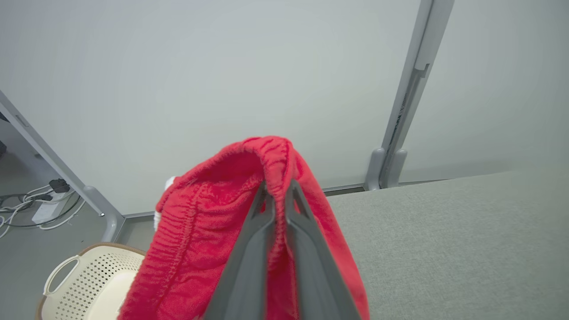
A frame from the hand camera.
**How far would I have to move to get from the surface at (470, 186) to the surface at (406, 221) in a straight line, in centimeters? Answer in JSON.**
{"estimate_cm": 19.0}

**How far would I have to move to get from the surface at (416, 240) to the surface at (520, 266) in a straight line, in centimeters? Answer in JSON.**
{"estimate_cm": 14.4}

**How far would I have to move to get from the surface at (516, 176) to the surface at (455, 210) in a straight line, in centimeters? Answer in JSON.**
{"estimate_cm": 21.6}

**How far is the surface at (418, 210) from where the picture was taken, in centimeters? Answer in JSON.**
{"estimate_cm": 39.2}

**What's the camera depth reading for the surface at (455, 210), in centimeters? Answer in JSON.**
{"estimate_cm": 38.2}

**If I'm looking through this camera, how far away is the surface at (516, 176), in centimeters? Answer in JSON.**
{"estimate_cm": 44.7}

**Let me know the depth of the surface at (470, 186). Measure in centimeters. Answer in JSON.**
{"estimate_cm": 43.3}

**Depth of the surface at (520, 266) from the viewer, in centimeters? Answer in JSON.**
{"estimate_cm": 29.3}

